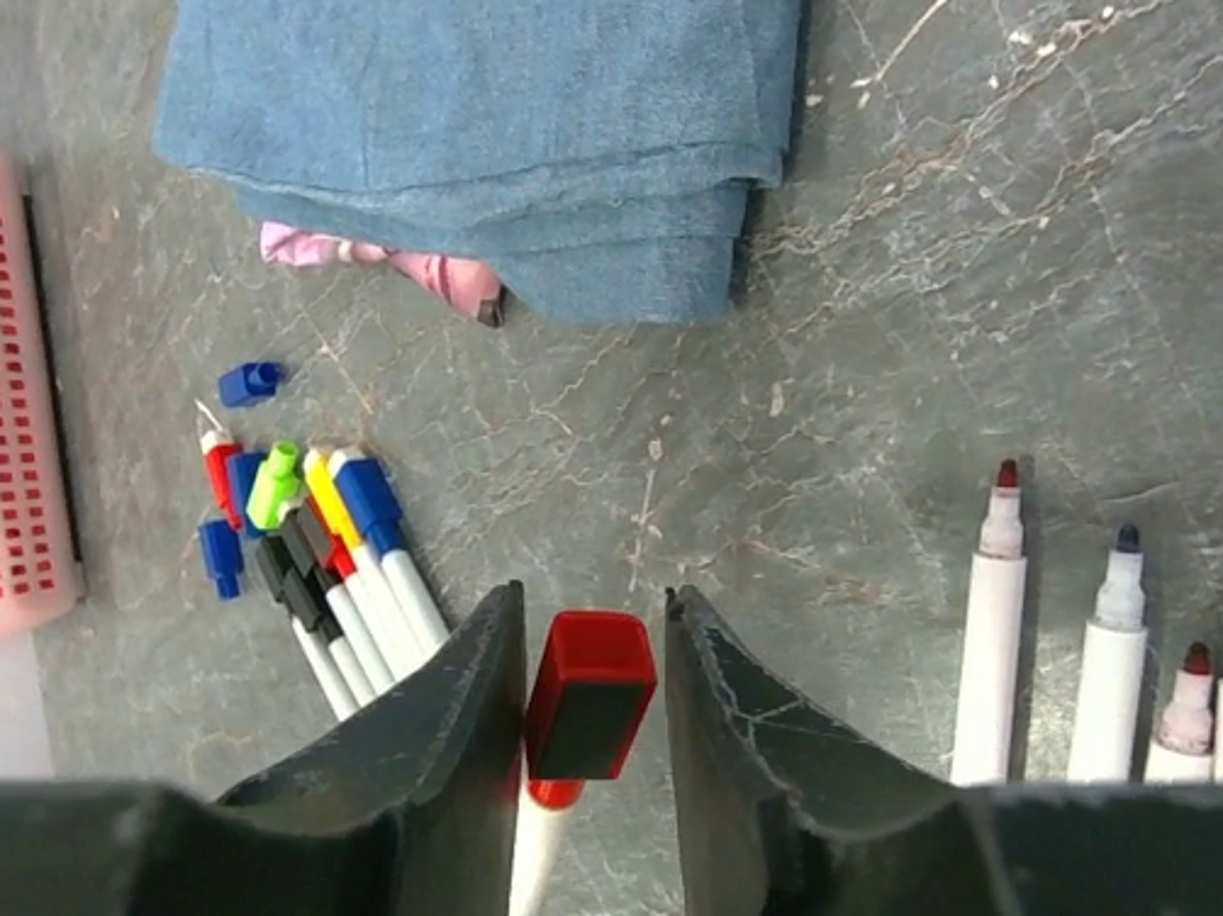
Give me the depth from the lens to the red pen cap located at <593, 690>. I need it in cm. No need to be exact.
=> 12 cm
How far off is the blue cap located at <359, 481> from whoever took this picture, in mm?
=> 307 mm
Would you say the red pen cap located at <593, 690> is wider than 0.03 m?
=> No
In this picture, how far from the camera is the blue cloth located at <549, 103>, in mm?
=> 194 mm
